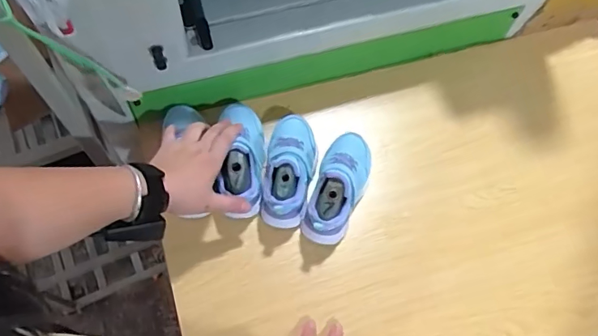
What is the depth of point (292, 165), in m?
0.651
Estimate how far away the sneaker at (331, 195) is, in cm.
68.0
